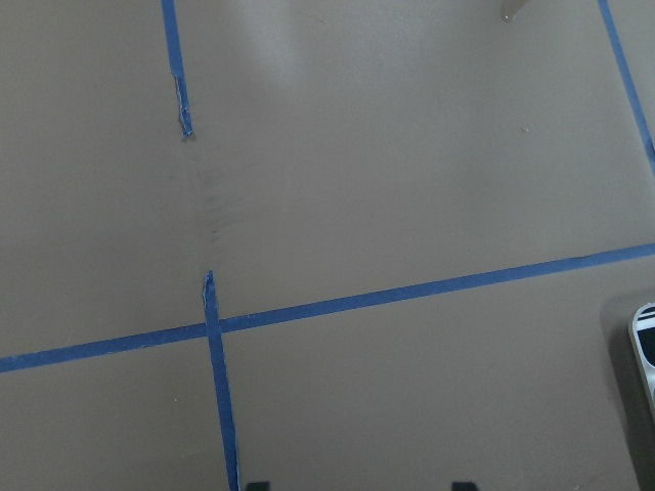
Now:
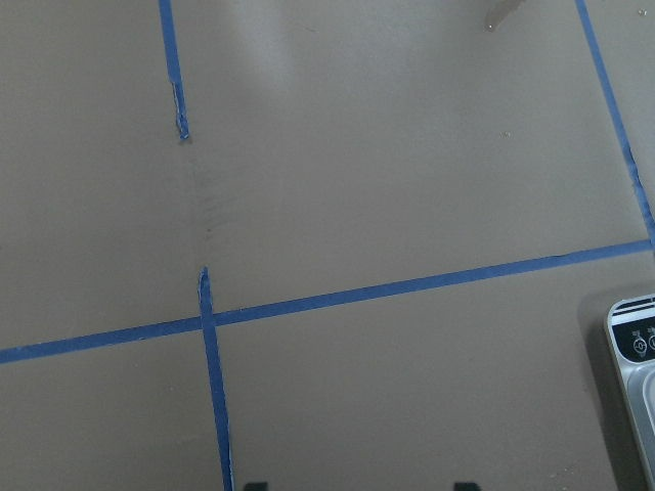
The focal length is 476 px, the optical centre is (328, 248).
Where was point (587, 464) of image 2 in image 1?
[612, 476]
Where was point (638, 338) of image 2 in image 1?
out of view
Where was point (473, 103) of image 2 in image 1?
[489, 97]
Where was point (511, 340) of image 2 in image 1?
[531, 346]
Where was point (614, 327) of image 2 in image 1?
[640, 333]
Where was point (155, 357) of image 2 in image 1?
[157, 366]
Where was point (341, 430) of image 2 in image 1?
[354, 442]
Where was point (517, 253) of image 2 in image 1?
[537, 254]
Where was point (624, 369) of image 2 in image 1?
[651, 376]
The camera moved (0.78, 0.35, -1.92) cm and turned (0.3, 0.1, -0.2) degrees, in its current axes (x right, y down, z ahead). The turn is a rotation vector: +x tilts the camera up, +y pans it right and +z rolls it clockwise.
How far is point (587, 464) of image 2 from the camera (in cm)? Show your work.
In image 1: (612, 476)
Lens distortion: small
Without the rotation = (612, 476) rotated by (-0.3, -0.1, 0.2) degrees = (611, 480)
Disparity in x = 611 - 587 = 24 px
Pixels from centre = 611 - 328 = 283 px
Depth = (focal length * move right - pixels from centre * move ahead) / disparity = (476 * 0.78 - 283 * (-1.92)) / 24 = (371.28 - (-543.36)) / 24 = 914.64 / 24 = 38.1 cm
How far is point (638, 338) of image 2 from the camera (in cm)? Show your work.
In image 1: out of view, so can't triangulate
Estimated depth: about 39.1 cm
